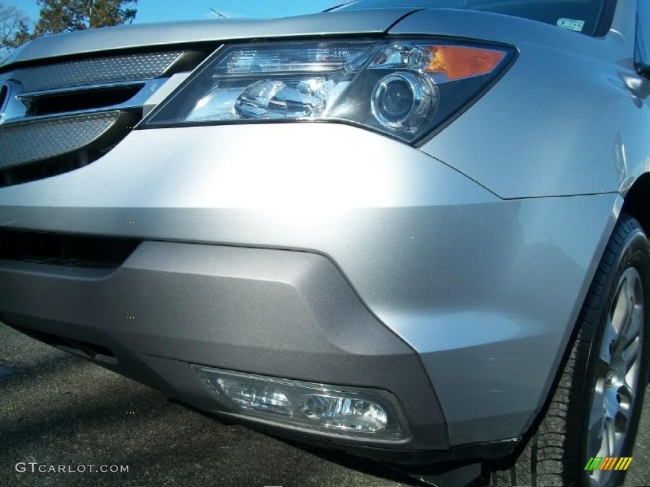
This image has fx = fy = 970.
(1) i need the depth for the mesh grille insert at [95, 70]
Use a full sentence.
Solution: The camera sees the mesh grille insert at [95, 70] at a depth of 1.69 meters.
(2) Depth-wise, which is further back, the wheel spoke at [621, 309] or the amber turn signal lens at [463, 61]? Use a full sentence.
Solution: Looking at the wheel spoke at [621, 309] and the amber turn signal lens at [463, 61], the one further back is the wheel spoke.
